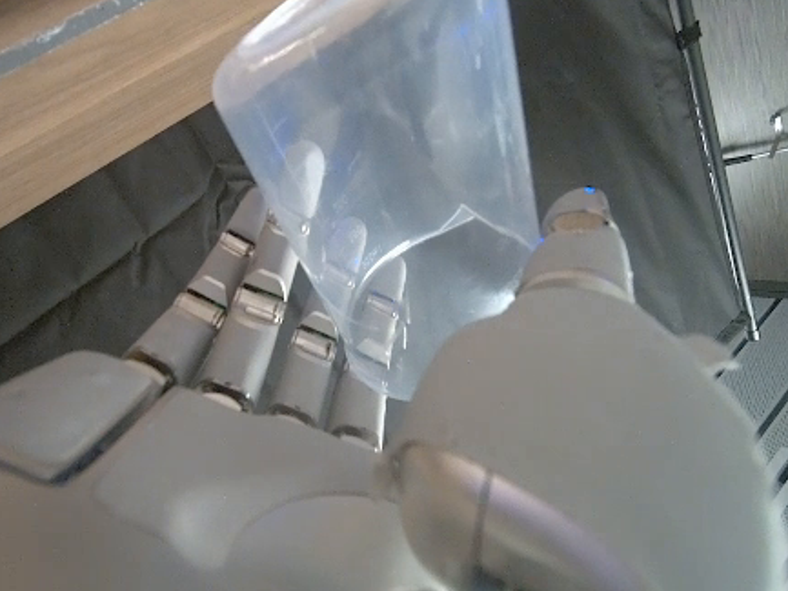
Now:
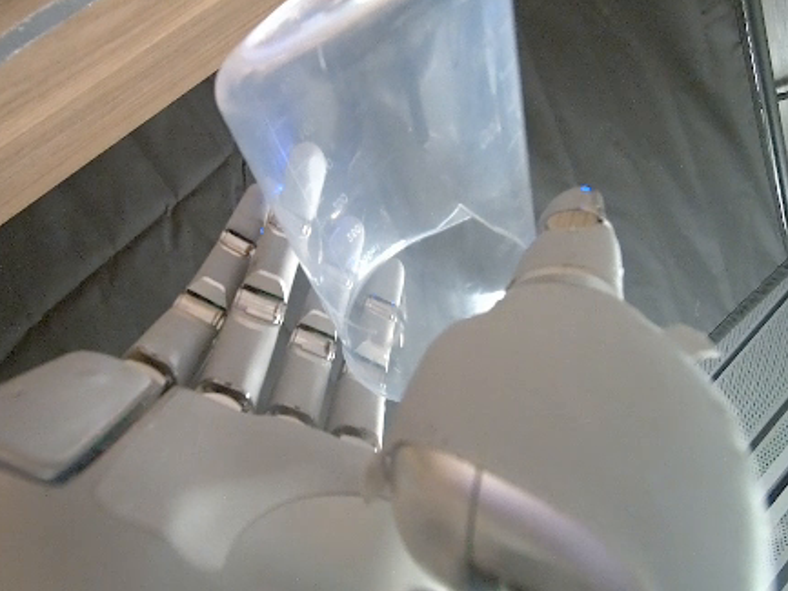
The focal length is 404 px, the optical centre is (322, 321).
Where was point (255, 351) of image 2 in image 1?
moved
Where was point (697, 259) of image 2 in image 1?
[658, 311]
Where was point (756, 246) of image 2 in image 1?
[711, 301]
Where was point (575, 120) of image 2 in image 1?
[542, 177]
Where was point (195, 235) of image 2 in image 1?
[164, 272]
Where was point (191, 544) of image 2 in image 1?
moved
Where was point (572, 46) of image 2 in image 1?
[538, 108]
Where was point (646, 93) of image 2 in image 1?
[607, 155]
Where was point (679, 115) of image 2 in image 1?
[638, 176]
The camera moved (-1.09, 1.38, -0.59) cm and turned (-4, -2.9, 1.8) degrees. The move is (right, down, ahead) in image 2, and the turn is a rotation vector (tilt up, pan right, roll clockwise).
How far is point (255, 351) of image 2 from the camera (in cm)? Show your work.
Same point in image 1: it moved, so can't triangulate
Estimated depth ≈ 10.9 cm
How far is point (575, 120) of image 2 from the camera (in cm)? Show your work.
Same point in image 1: (542, 177)
Lens distortion: small, but non-square pixels can throw off triangulation
Estimated depth ≈ 60.1 cm
